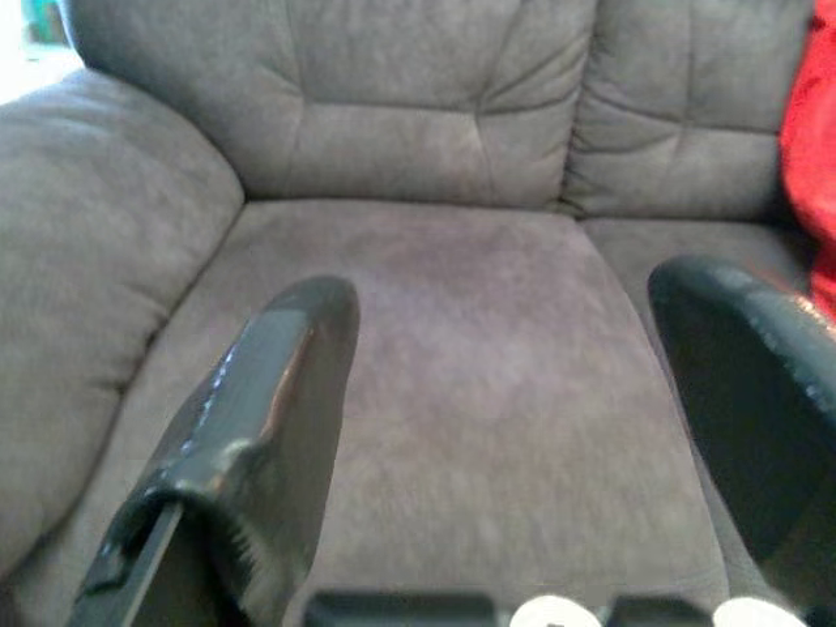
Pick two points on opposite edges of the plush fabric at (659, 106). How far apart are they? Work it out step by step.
Real size ≈ 27.0 cm
Opposite edges: (579, 105), (782, 109)
Apparent size = √((782 − 579)² + (109 − 105)²) = 203 px
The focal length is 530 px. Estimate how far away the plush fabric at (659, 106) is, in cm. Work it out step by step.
Depth = focal length × real size ÷ apparent size = 530 × 27.0 ÷ 203 = 70.5 cm
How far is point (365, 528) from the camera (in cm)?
36.9
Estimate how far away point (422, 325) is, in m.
0.485
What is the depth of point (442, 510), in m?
0.378
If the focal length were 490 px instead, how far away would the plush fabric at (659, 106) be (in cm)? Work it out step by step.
Depth = focal length × real size ÷ apparent size = 490 × 27.0 ÷ 203 = 65.2 cm
